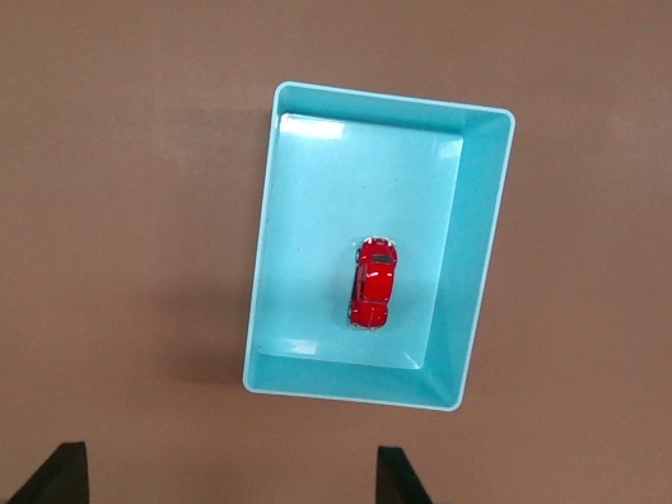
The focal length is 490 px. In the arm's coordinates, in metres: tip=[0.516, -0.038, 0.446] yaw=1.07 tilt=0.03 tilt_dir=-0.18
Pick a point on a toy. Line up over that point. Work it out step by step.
Toy: at (374, 283)
Spot straight below the gripper: (252, 288)
Offset right in the image ≈ 0.141 m
Offset up in the image ≈ -0.006 m
Image right, in the arm's axes = (cos(yaw), sin(yaw)) = (cos(1.07), sin(1.07)) = (0.480, 0.877)
Image up, in the arm's axes = (-sin(yaw), cos(yaw)) = (-0.877, 0.480)
Move = offset right × image right + offset up × image up = 0.141 × (0.480, 0.877) + (-0.006) × (-0.877, 0.480) = (0.073, 0.121) m
Target = tip + move = (0.516, -0.038) + (0.073, 0.121) = (0.589, 0.083) m
Length of the move = √(0.073² + 0.121²) = 0.141 m
Already lined up (within 0.02 m)? 0.141 ≥ 0.02, so no
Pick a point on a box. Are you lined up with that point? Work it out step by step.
Box: at (471, 266)
Spot straight below the gripper: (252, 288)
Offset right in the image ≈ 0.237 m
Offset up in the image ≈ 0.017 m
Image right, in the arm's axes = (cos(yaw), sin(yaw)) = (cos(1.07), sin(1.07)) = (0.480, 0.877)
Image up, in the arm's axes = (-sin(yaw), cos(yaw)) = (-0.877, 0.480)
Move = offset right × image right + offset up × image up = 0.237 × (0.480, 0.877) + 0.017 × (-0.877, 0.480) = (0.099, 0.216) m
Target = tip + move = (0.516, -0.038) + (0.099, 0.216) = (0.615, 0.178) m
Length of the move = √(0.099² + 0.216²) = 0.238 m
Lined up (within 0.02 m)? 0.238 ≥ 0.02, so no
